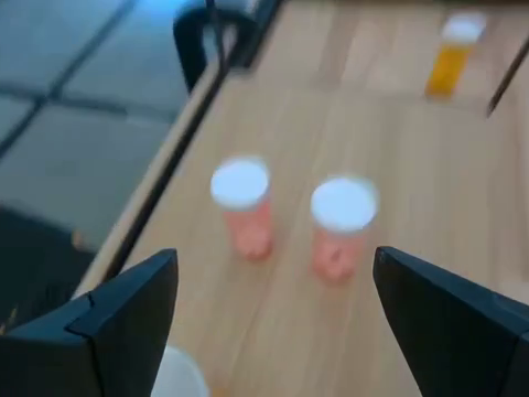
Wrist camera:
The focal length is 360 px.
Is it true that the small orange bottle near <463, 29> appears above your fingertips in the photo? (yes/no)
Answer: Yes.
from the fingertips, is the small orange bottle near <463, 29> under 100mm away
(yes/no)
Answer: No.
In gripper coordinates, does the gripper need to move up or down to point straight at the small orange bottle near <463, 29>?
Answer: up
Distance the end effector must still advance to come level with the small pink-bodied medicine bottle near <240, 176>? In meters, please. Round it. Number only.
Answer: 0.06
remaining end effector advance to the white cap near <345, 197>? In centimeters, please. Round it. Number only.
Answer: 4
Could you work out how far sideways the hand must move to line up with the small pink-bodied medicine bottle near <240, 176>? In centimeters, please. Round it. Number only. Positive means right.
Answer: -1
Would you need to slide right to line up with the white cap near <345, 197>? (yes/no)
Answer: Yes.
